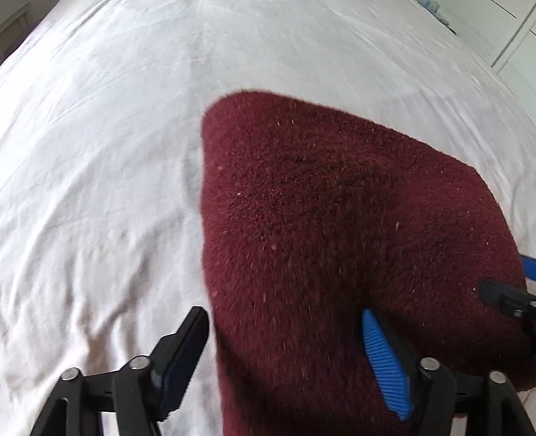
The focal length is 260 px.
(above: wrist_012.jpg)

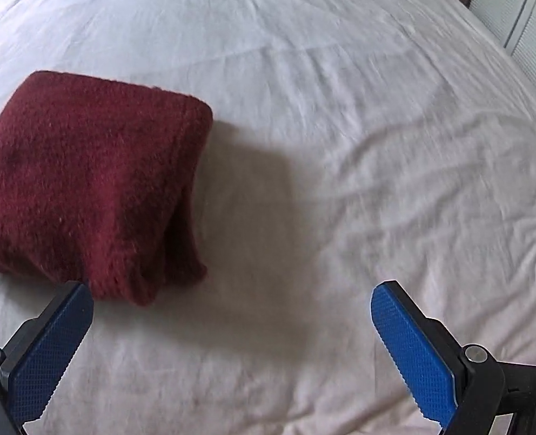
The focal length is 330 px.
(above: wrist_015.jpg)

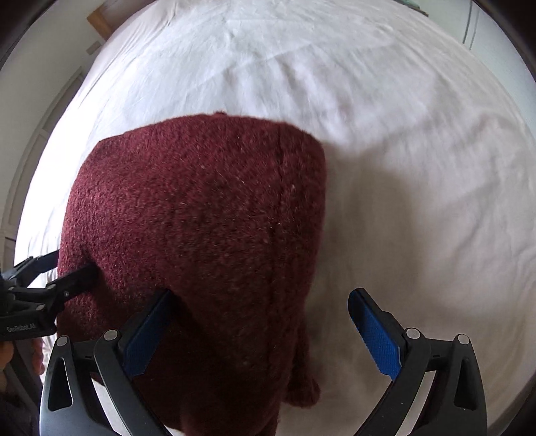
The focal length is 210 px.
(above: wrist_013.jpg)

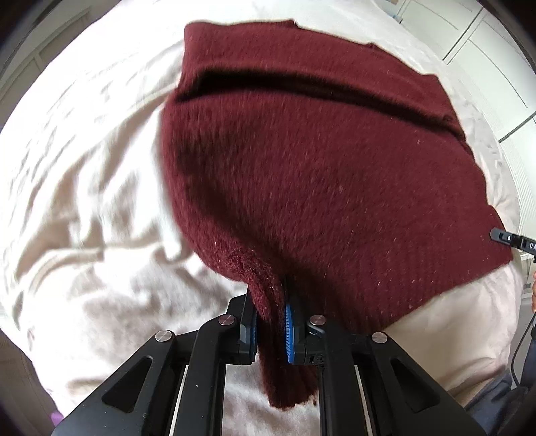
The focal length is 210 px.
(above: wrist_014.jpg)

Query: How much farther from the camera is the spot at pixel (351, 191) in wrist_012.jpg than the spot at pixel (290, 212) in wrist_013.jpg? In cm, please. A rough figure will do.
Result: 4
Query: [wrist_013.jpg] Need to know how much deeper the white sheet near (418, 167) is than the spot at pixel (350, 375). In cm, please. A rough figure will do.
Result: 2
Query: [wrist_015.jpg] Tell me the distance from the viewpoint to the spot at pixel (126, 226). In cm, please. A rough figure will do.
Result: 22
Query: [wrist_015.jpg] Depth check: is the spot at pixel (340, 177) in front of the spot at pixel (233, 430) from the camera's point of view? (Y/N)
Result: N
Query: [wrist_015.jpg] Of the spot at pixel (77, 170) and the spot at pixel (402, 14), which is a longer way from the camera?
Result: spot at pixel (402, 14)
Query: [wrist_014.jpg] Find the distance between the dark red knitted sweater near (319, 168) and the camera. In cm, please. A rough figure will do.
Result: 16
